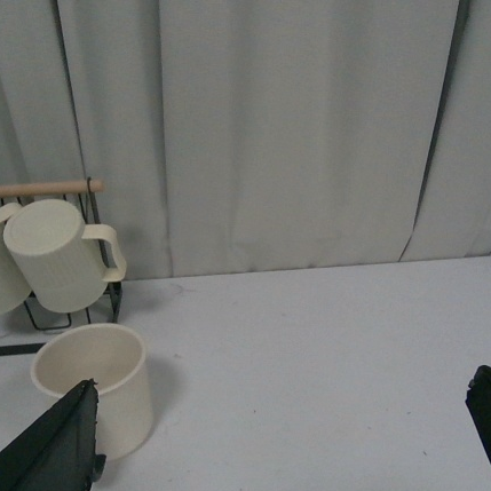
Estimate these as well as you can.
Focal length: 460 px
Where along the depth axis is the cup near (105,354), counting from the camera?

16.4 inches

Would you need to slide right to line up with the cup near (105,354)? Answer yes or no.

no

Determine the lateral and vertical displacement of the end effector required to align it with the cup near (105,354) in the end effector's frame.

4.7 inches left; 7.8 inches down

